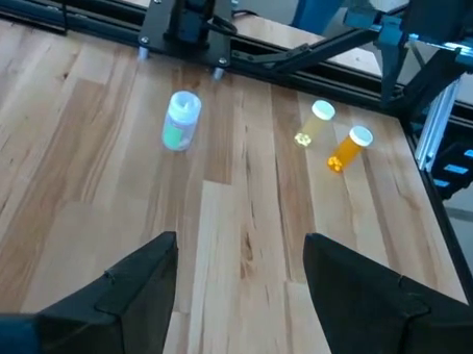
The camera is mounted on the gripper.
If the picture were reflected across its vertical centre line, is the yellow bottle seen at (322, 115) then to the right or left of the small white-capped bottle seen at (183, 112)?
Left.
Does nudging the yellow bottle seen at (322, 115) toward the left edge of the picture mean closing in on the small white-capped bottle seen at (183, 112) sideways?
Yes.
